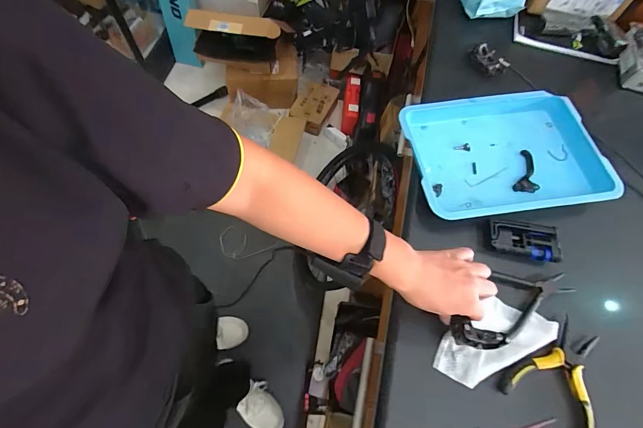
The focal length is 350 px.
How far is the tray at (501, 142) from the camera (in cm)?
61.2
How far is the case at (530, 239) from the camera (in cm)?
53.9
